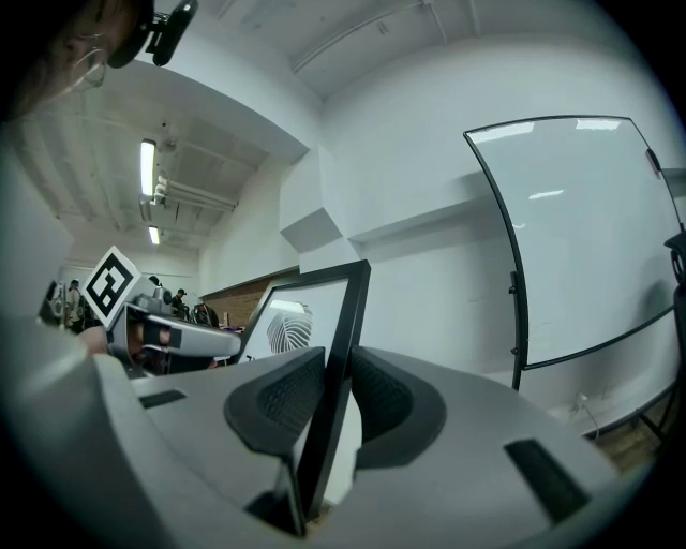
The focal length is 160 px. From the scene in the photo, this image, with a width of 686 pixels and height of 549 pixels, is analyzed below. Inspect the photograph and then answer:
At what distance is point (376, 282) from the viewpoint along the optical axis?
3.170 ft

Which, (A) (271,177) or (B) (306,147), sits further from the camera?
(A) (271,177)

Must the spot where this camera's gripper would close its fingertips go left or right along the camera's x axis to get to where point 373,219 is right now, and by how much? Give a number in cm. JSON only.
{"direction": "right", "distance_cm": 17.6}

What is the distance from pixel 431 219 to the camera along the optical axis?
0.757 meters

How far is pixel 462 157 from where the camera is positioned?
58.3 centimetres

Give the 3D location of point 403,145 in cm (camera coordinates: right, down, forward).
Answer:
(35.3, -71.3, 76.4)

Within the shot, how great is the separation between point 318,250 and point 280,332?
902 millimetres

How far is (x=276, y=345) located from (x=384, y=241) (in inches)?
35.96

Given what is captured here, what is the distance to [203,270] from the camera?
3.511 metres

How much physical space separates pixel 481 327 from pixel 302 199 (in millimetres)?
1198

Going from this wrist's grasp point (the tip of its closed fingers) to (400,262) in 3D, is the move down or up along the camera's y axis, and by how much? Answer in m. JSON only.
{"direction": "up", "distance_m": 0.095}

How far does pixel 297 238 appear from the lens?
1.037 m

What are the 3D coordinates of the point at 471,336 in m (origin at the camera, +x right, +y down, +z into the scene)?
(0.635, 0.328, 0.642)

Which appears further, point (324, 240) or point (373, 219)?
point (324, 240)

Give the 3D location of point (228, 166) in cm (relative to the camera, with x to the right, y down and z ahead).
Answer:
(-166.8, -151.7, 186.7)

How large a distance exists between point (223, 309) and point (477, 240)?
366.4cm

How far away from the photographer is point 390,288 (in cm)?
91.4

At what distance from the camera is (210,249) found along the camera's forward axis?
315.2 centimetres

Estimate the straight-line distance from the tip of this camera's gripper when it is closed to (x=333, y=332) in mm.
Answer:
19

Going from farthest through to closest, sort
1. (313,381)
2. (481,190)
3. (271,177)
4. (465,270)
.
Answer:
(271,177) > (465,270) > (481,190) > (313,381)

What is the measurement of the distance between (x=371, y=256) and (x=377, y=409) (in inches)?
37.60

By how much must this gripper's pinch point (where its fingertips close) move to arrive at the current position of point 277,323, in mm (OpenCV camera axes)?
(-61, 3, 51)

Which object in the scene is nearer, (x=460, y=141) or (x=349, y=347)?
(x=349, y=347)

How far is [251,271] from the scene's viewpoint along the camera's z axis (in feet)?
5.635

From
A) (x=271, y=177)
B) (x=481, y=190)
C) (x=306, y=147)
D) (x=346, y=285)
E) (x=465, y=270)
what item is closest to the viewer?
(x=346, y=285)

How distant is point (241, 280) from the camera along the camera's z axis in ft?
6.138

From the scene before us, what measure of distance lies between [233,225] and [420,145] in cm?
270.0
